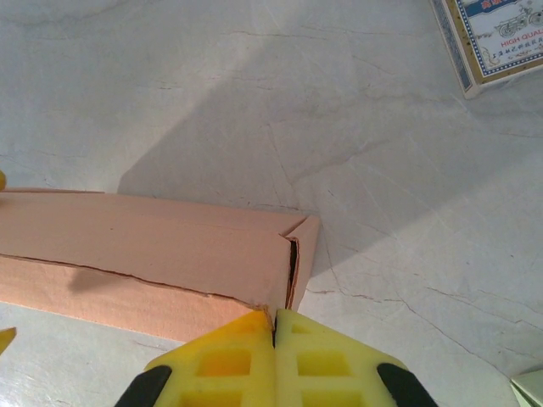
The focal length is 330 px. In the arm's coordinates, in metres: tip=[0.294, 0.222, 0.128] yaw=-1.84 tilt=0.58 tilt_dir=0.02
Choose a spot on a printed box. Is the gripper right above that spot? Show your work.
Printed box: at (501, 38)
Where the gripper would land: (306, 278)
Gap right in the image ≈ 0.107 m
Gap up in the image ≈ 0.128 m
Image right, in the arm's axes = (cos(yaw), sin(yaw)) = (cos(-1.84), sin(-1.84)) = (-0.266, -0.964)
Image up, in the arm's axes = (-sin(yaw), cos(yaw)) = (0.964, -0.266)
Move = gap right × image right + gap up × image up = 0.107 × (-0.266, -0.964) + 0.128 × (0.964, -0.266) = (0.095, -0.137) m
New position = tip + move = (0.294, 0.222) + (0.095, -0.137) = (0.389, 0.085) m
Distance to move = √(0.095² + (-0.137)²) = 0.167 m
Lined up (within 0.02 m)? 0.167 ≥ 0.02, so no
